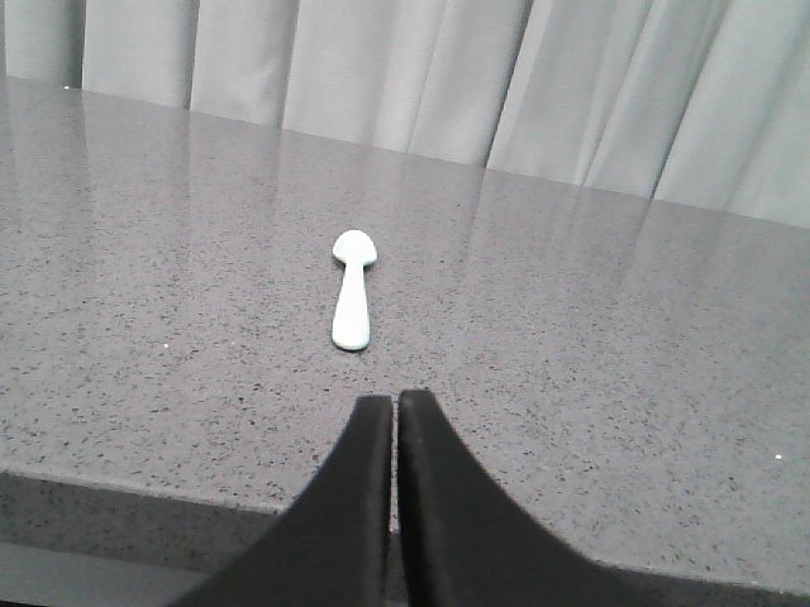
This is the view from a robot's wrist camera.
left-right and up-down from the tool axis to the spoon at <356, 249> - 19 mm left, 78 mm down
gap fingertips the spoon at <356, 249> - 343 mm
